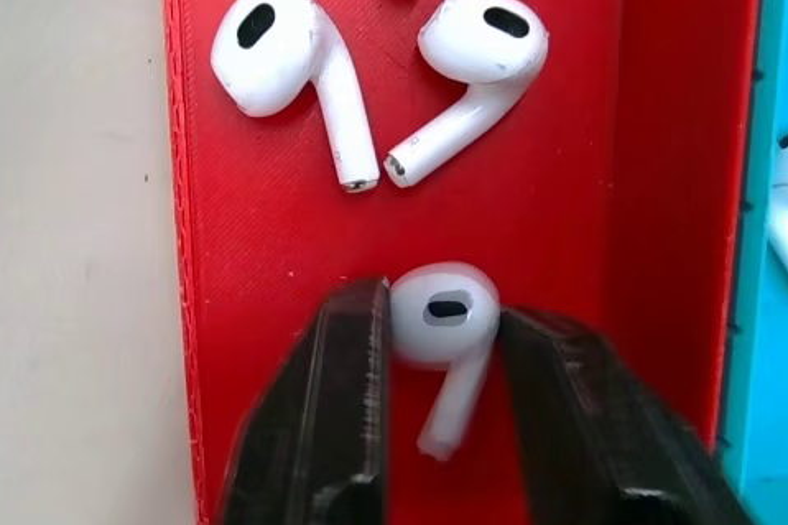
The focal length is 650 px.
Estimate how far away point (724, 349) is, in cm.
9.5
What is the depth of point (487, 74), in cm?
10.1
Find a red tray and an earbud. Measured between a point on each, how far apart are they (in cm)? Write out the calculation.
Red tray: at (596, 201), depth ≈ 11.8 cm
Earbud: at (278, 41), depth ≈ 9.5 cm
Difference in the image plane ≈ 5.7 cm
Depth difference = 11.8 - 9.5 = 2.3 cm
Total distance = √(difference in the image plane² + depth difference²) = √(5.7² + 2.3²) = 6.1 cm
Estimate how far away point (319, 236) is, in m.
0.111
